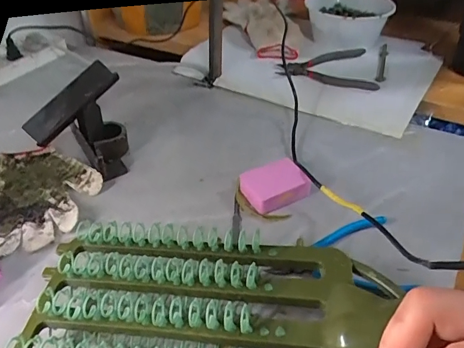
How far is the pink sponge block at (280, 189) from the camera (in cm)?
51.6
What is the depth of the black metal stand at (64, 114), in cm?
54.7
